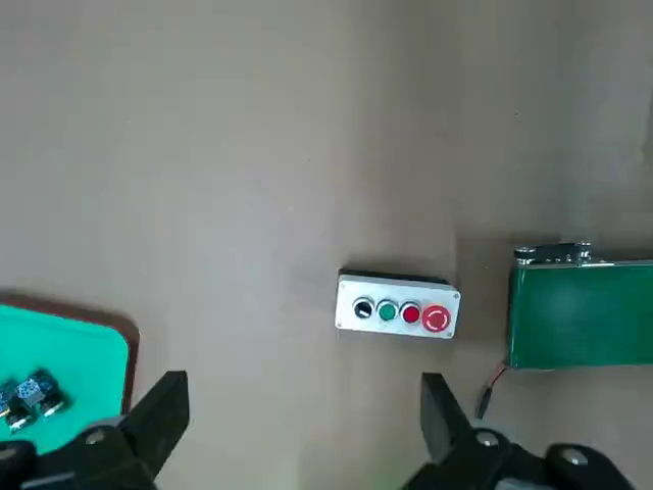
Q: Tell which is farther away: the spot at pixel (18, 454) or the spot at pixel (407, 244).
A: the spot at pixel (407, 244)
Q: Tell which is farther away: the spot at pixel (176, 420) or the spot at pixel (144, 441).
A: the spot at pixel (176, 420)
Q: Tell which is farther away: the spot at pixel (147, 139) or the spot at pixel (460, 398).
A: the spot at pixel (460, 398)
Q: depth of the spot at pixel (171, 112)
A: 22.1 inches
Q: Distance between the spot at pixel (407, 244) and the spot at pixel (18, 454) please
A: 21.7 inches
